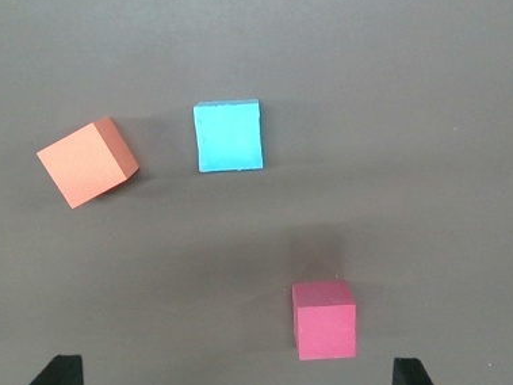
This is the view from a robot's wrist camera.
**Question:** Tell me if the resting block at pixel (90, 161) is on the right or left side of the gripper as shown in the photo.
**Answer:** left

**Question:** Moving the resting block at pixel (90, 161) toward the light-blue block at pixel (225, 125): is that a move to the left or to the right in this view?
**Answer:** right

